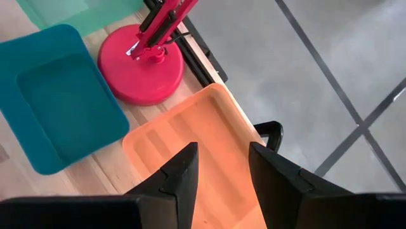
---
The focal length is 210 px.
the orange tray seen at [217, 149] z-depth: 394 millimeters.
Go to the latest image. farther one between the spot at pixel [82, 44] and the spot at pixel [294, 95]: The spot at pixel [294, 95].
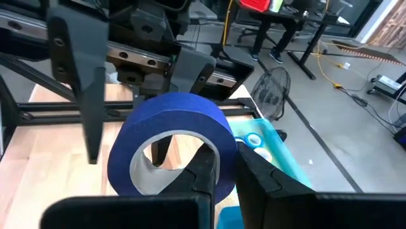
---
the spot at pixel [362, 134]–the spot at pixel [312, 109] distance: 571 millimeters.
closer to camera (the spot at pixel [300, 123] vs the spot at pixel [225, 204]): The spot at pixel [225, 204].
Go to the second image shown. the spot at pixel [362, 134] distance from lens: 2260 millimeters.
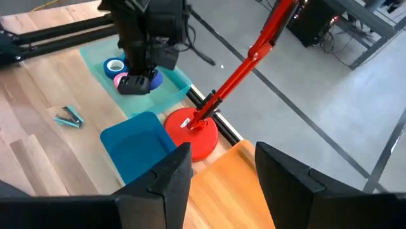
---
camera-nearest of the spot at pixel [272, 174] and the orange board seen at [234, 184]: The spot at pixel [272, 174].
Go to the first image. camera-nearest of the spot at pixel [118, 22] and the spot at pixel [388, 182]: The spot at pixel [118, 22].
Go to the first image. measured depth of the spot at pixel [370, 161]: 1575 millimeters.
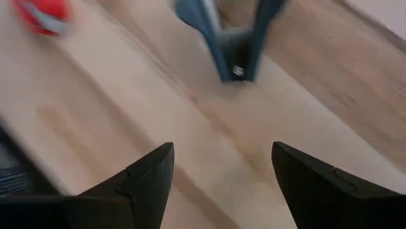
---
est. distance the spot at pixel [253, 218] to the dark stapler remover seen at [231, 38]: 110 millimeters.
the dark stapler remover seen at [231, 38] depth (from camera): 99 millimeters.
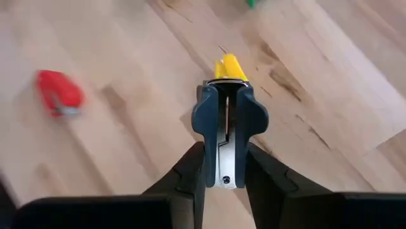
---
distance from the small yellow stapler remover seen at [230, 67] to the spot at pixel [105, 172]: 138 millimeters.
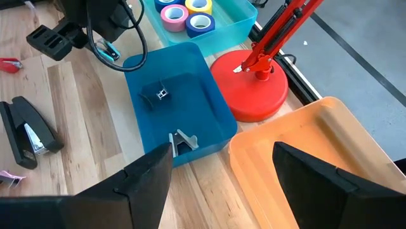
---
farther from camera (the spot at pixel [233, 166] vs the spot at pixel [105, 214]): The spot at pixel [233, 166].
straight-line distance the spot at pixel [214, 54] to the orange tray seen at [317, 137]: 250 millimeters.
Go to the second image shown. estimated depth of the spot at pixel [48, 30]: 110 millimeters.
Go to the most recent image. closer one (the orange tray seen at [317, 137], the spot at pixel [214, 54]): The orange tray seen at [317, 137].
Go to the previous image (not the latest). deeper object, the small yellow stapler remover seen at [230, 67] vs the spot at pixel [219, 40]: The spot at pixel [219, 40].
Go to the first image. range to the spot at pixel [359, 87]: 1678 millimeters.
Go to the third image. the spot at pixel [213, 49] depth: 2100 millimeters.
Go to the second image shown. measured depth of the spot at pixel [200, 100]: 98 millimeters.
